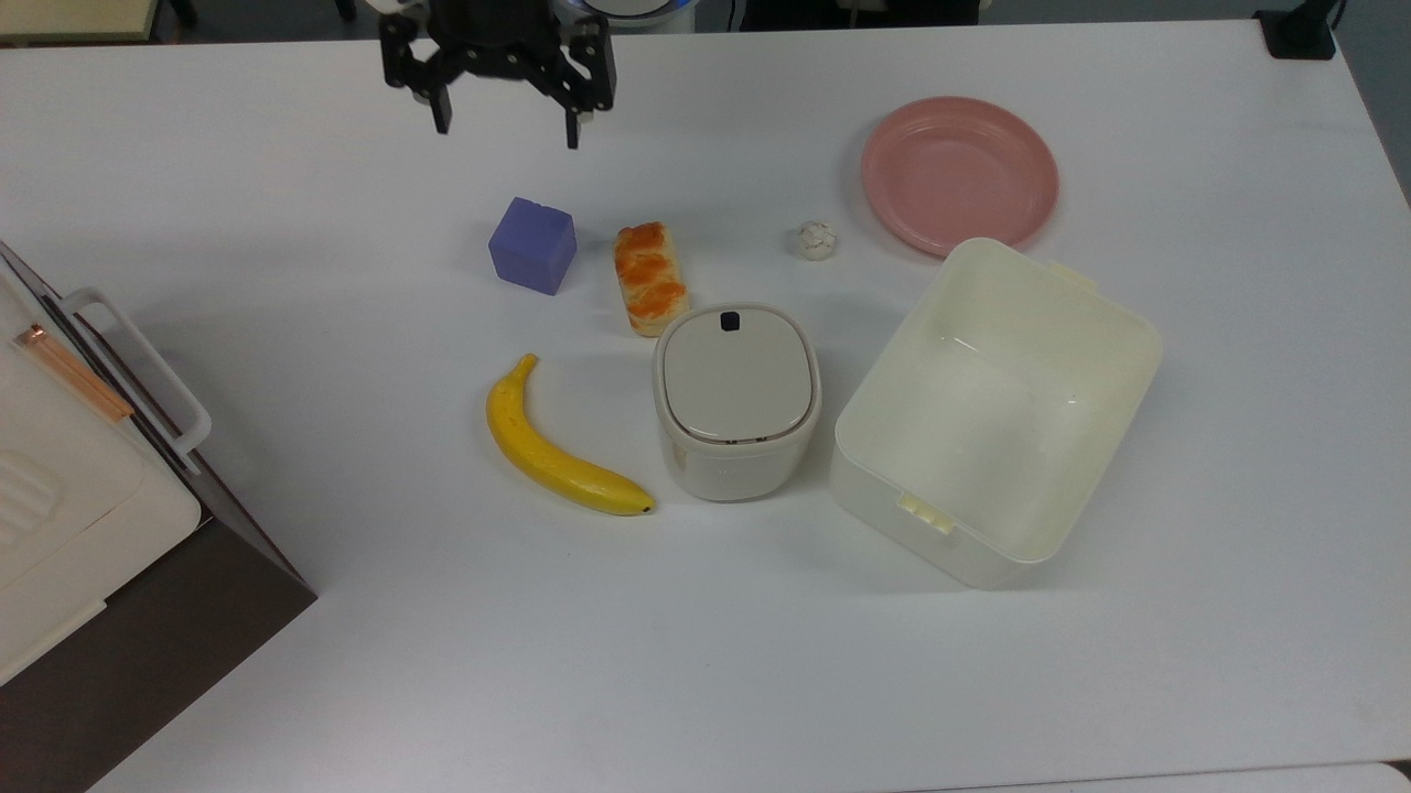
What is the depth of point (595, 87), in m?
0.647
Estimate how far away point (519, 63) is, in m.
0.624
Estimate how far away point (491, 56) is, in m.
0.631
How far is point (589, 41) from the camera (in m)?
0.614
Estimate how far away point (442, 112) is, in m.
0.690
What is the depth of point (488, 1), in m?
0.562
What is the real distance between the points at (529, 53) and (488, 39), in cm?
4.5
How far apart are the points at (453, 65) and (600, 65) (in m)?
0.095
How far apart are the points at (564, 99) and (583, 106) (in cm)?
1.6
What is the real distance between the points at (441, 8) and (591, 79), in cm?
10.6
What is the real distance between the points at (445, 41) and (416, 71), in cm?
4.6
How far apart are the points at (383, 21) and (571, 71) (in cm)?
12.2
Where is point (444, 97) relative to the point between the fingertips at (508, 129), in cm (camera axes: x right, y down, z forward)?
-4.1, -1.8, -1.8
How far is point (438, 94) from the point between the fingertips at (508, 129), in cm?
5.6
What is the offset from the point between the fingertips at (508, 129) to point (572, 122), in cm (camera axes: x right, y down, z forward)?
5.0, 0.3, -2.8
